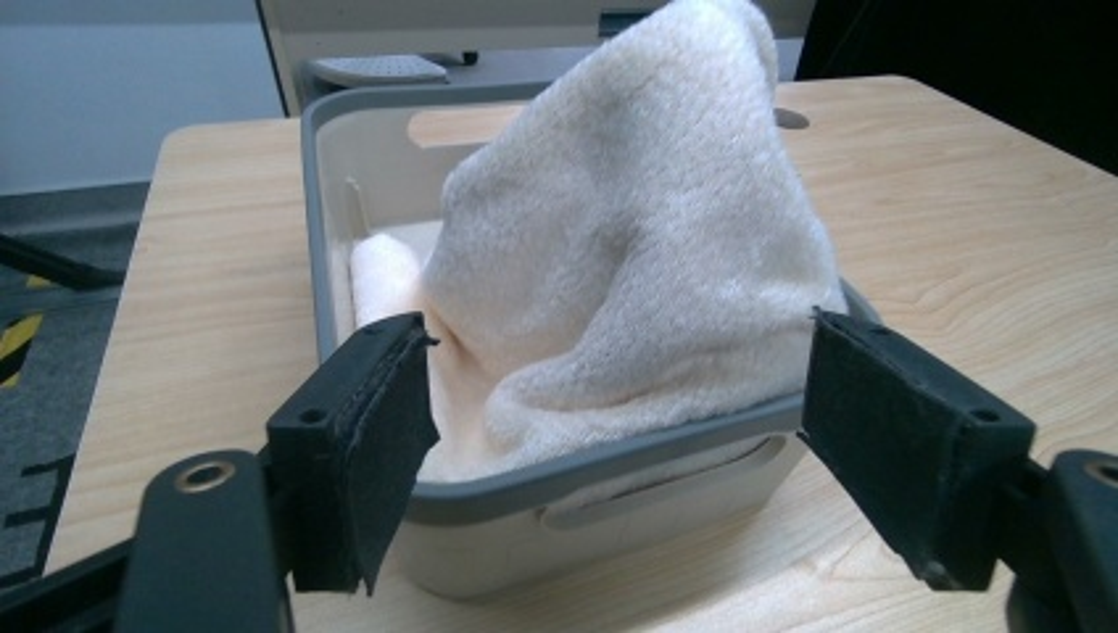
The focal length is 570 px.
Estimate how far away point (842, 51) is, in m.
1.371
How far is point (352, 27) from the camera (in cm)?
132.0
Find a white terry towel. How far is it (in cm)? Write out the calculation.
Pixel: (631, 272)
Opposite edges: (553, 85), (643, 430)
Size in pixels = √((643 - 553)² + (430 - 85)²) = 357 px
Actual size ≈ 10.6 cm
Depth = focal length · actual size / size in pixels = 570 · 10.6 / 357 = 16.9 cm
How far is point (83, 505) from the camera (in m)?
0.223
